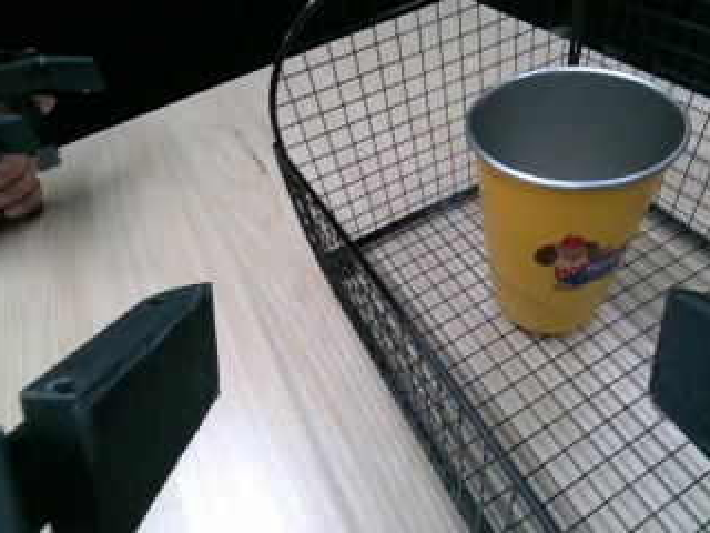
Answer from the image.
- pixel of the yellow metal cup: column 571, row 192
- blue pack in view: false
